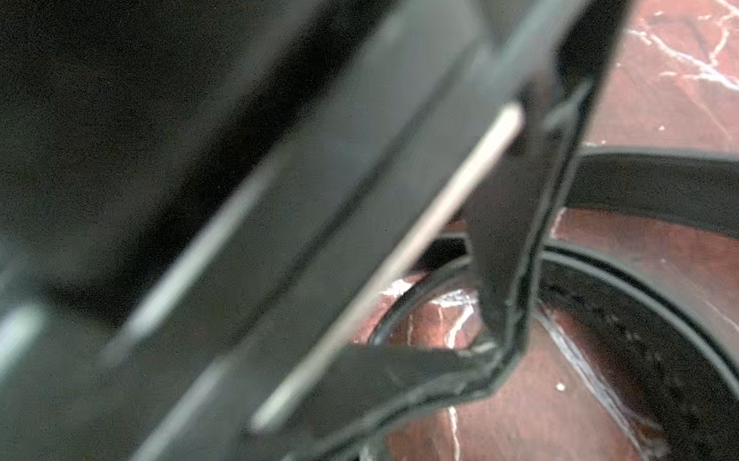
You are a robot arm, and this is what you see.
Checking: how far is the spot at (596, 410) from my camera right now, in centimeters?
~10.6 centimeters

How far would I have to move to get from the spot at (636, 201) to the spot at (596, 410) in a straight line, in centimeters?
~6.1 centimeters

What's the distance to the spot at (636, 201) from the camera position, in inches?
~4.6 inches

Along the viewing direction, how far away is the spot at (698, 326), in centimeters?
~7.9 centimeters

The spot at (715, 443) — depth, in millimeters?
~80 millimeters

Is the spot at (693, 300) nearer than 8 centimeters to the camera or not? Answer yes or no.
no

